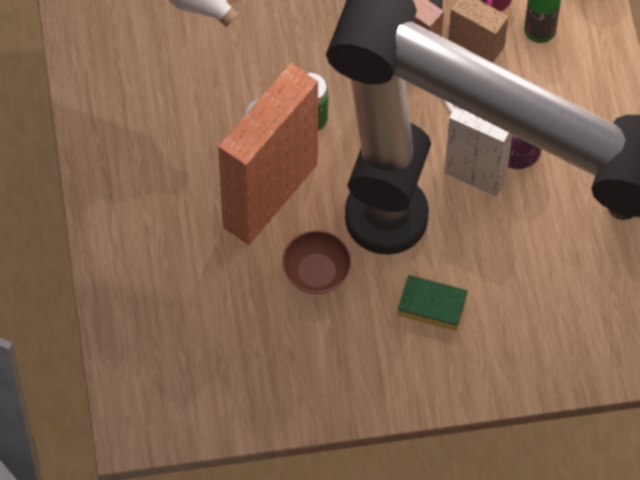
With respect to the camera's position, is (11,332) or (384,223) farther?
(11,332)

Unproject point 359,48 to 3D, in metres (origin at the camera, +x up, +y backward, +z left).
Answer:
(0.280, -4.203, -0.058)

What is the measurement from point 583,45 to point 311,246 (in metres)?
0.61

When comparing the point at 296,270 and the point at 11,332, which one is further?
the point at 11,332

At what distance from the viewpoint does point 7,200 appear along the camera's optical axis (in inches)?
226.86

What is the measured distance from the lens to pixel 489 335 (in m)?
4.68

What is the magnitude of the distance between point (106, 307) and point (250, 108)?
405 millimetres

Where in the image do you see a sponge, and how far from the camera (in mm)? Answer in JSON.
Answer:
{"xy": [432, 302], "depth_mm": 4680}

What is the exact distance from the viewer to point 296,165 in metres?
4.73

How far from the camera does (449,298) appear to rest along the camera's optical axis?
4.68 metres

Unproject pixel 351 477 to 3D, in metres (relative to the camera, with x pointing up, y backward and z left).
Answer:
(-0.453, -5.497, -0.060)

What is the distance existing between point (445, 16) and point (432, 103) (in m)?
0.17

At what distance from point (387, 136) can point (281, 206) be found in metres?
0.38

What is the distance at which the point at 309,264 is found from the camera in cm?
473.5

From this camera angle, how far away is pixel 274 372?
465.1 cm

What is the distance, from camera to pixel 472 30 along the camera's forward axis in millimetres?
4860

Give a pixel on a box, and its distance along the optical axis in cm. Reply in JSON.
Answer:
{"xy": [477, 152], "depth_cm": 470.0}

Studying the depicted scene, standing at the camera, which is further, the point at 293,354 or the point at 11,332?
the point at 11,332

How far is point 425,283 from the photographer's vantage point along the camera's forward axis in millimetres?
4696
